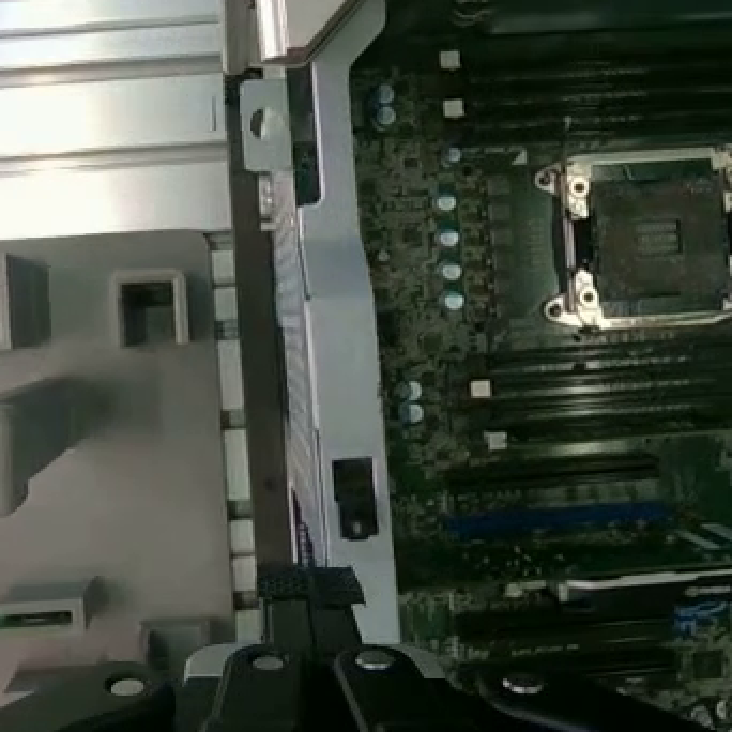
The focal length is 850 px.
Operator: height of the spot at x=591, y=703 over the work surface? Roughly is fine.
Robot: 264 millimetres
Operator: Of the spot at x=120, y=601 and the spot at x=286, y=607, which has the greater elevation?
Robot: the spot at x=286, y=607
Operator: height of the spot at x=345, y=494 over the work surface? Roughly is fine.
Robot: 163 millimetres
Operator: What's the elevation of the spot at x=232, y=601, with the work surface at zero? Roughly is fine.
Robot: 0 millimetres
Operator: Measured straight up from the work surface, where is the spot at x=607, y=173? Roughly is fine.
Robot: 15 millimetres
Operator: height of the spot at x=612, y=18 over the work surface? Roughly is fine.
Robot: 23 millimetres
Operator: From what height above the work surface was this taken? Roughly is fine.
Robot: 371 millimetres
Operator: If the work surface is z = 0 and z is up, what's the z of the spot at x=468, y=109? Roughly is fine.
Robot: 16 millimetres
